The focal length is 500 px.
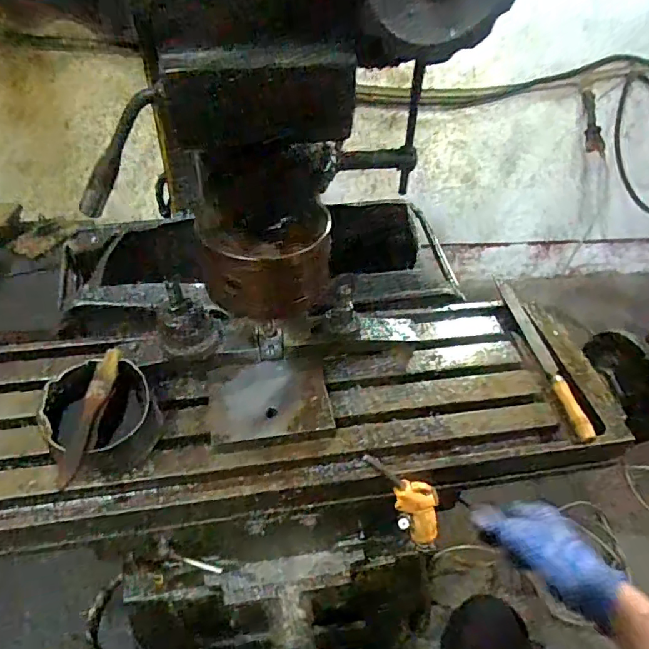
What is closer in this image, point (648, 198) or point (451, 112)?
point (451, 112)

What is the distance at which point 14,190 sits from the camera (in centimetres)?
157.2

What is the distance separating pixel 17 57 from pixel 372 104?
1.012 meters

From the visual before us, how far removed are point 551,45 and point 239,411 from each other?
1679mm

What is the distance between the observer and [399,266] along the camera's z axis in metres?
0.851

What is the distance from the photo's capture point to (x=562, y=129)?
170.9 centimetres

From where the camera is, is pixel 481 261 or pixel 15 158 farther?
pixel 481 261

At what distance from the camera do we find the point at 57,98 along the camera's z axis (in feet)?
4.743

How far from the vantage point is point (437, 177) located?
1.859 metres

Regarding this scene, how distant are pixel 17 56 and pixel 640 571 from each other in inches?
89.16

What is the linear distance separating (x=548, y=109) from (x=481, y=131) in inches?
8.66

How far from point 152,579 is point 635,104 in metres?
1.932

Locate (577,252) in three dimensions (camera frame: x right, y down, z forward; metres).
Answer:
(1.088, -0.308, 2.147)

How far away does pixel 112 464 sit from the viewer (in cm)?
47.6

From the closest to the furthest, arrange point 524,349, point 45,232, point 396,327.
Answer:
point 396,327, point 524,349, point 45,232

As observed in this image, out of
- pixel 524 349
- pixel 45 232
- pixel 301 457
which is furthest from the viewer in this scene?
pixel 45 232

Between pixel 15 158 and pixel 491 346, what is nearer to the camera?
pixel 491 346

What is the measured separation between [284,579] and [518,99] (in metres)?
1.621

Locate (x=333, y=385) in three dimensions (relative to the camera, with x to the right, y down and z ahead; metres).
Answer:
(0.010, 0.070, 0.577)

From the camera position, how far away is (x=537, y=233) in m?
2.045

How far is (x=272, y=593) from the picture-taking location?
584 millimetres

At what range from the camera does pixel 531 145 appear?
1.762 metres

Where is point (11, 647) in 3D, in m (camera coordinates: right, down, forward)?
(-0.687, 0.709, 1.095)
